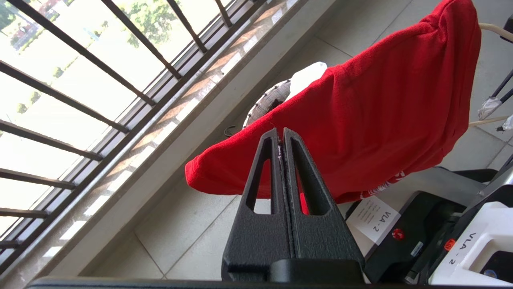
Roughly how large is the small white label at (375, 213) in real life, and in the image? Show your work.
Physical size ~ 10.2 cm
Edge pixels: (362, 233), (384, 202)
Size in pixels = sqrt((384 - 362)**2 + (233 - 202)**2) = 38 px
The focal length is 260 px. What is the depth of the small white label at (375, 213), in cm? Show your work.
Depth = focal length * physical size / size in pixels = 260 * 10.2 / 38 = 69.8 cm
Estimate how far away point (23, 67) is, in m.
0.61
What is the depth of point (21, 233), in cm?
87.5
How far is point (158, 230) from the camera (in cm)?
113.6
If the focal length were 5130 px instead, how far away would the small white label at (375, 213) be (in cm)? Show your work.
Depth = focal length * physical size / size in pixels = 5130 * 10.2 / 38 = 1377.0 cm
